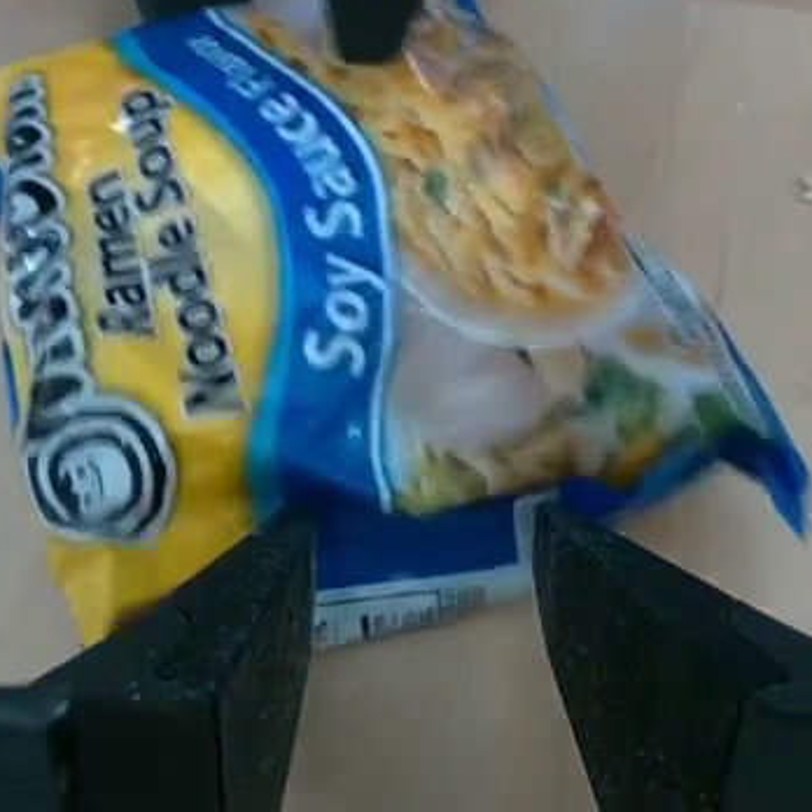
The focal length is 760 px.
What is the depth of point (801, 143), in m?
0.165
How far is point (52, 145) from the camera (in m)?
0.125
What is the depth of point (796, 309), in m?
0.143
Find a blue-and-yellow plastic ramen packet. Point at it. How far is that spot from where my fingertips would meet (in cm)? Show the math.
Where the fingertips would meet: at (422, 532), depth: about 11.0 cm
Blue-and-yellow plastic ramen packet: at (348, 318), depth: about 10.9 cm
Ahead = object depth - fingertip depth = 10.9 - 11.0 = -0.1 cm
Right of the fingertips: about -1.1 cm
Down from the fingertips: about -3.1 cm
Total distance = sqrt(ahead^2 + right^2 + down^2) = sqrt((-0.1)^2 + (-1.1)^2 + (-3.1)^2) = 3.3 cm
